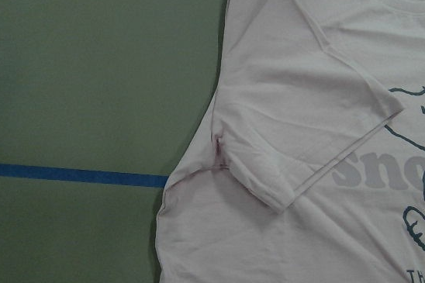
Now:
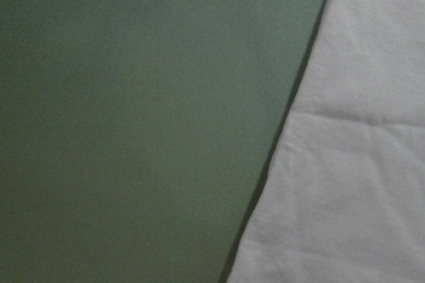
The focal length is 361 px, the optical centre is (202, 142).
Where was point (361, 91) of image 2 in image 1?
out of view
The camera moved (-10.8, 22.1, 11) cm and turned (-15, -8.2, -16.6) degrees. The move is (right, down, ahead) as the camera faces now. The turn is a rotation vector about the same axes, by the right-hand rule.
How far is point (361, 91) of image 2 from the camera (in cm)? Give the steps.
In image 1: out of view, so can't triangulate
Estimated depth ≈ 15.8 cm
